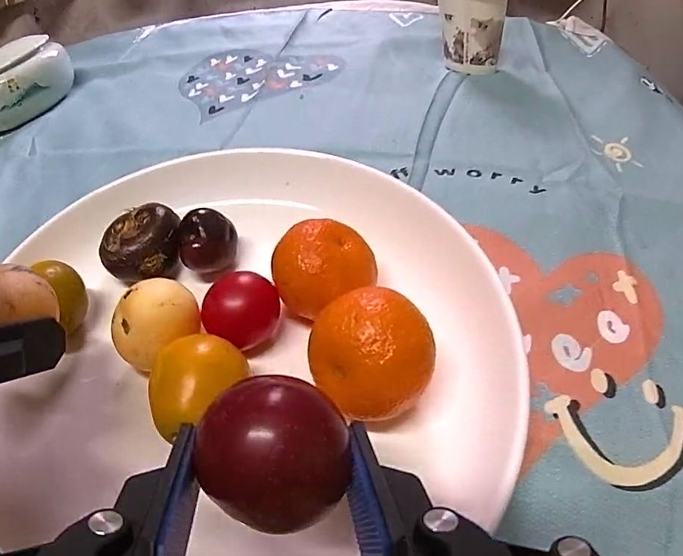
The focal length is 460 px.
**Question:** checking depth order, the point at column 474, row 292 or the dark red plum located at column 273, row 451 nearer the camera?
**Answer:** dark red plum located at column 273, row 451

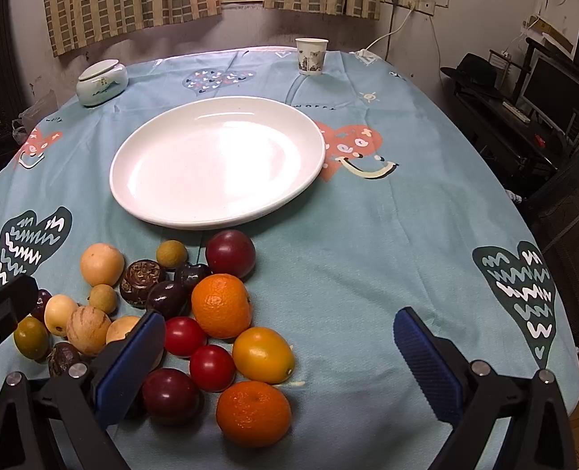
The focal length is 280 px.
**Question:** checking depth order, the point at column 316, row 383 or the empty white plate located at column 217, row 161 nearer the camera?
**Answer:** point at column 316, row 383

